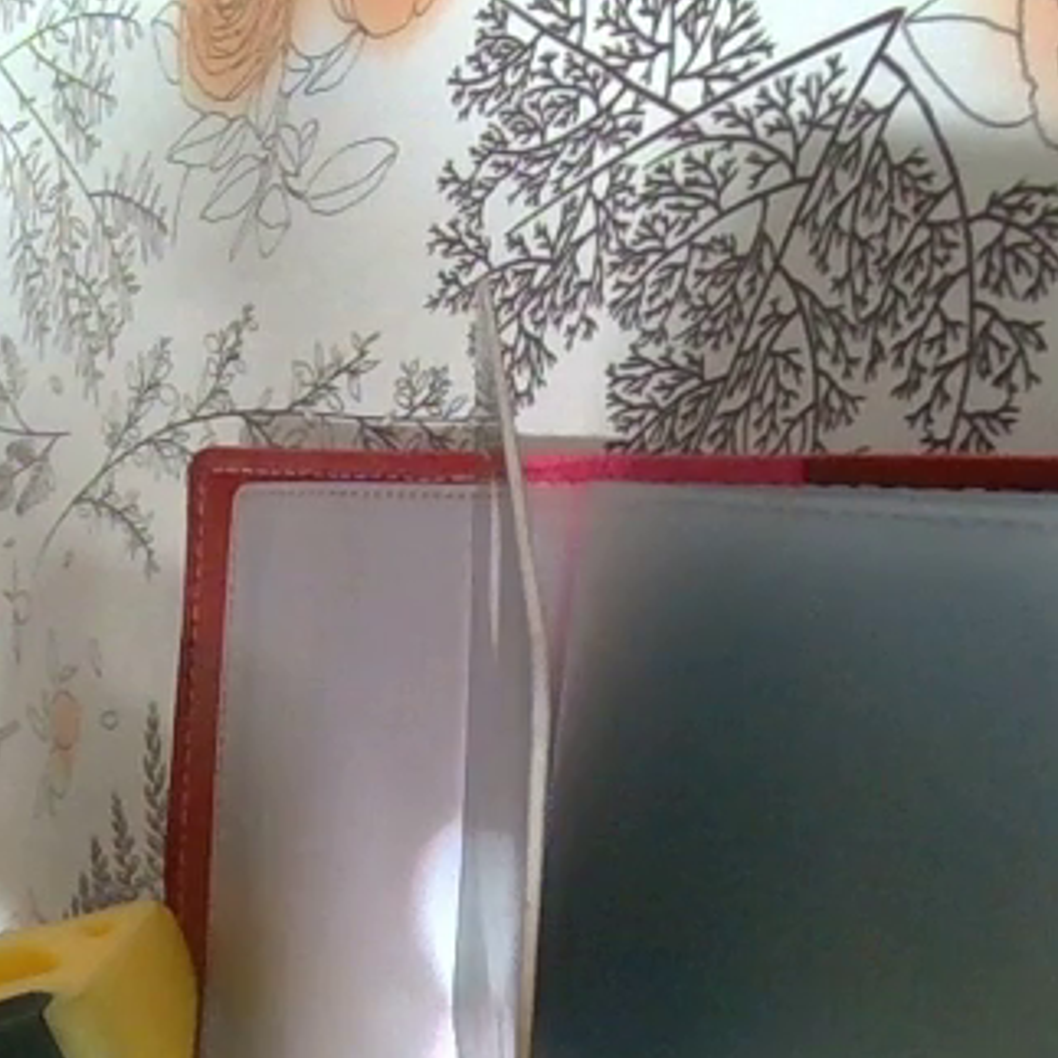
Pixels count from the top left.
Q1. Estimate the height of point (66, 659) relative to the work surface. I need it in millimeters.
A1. Point (66, 659) is 0 millimeters above the work surface.

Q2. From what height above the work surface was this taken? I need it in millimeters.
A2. The camera is 96 millimeters above the work surface.

